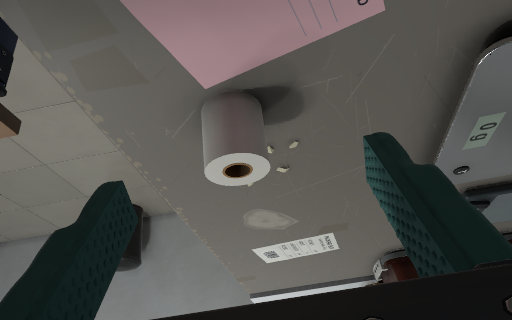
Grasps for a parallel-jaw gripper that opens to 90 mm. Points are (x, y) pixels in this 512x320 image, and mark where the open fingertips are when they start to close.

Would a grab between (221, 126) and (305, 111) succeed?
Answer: No

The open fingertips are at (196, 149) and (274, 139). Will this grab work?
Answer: Yes

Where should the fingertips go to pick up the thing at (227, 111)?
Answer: [[191, 144], [277, 136]]

